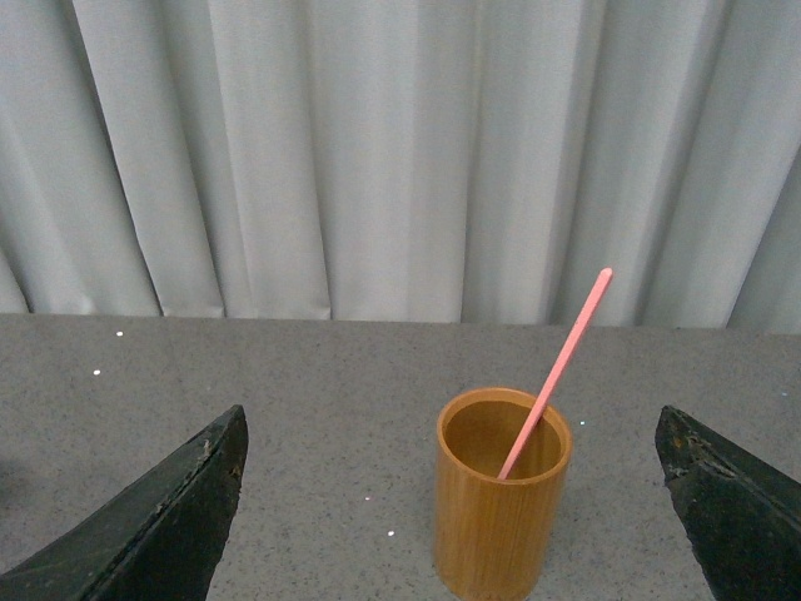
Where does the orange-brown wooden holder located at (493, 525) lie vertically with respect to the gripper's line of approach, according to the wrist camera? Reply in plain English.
In the end effector frame, the vertical misalignment between the approach axis and the orange-brown wooden holder located at (493, 525) is 7.6 in down.
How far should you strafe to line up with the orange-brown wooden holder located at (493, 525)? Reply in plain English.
In the left-right direction, the orange-brown wooden holder located at (493, 525) is displaced from the claw by 1.9 in to the right.
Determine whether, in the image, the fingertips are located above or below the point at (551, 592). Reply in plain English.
In the image, the fingertips are above the point at (551, 592).
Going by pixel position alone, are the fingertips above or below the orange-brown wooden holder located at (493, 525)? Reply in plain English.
In the 2D image, the fingertips are above the orange-brown wooden holder located at (493, 525).
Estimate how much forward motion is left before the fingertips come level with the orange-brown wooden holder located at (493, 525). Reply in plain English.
Ignoring sideways offset, the orange-brown wooden holder located at (493, 525) is ahead of the fingertips along the gripper's axis by 4.6 in.
